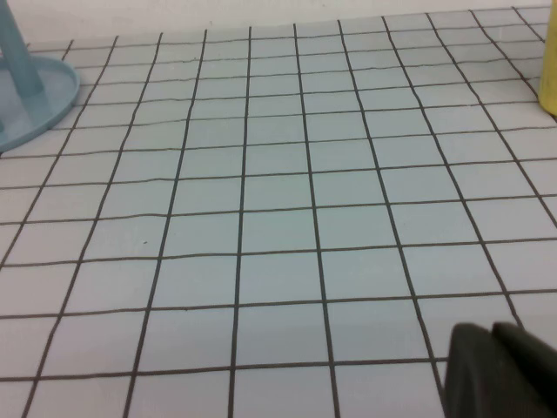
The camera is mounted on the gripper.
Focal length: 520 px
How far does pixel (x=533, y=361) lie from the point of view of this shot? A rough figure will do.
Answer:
9 centimetres.
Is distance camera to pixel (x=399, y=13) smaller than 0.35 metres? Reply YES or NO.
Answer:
NO.
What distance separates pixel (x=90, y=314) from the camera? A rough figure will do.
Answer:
28 centimetres.
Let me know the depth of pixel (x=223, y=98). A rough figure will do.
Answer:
45 centimetres.
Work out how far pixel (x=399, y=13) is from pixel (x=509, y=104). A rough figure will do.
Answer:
20 centimetres.
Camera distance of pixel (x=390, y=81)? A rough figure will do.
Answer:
45 centimetres.
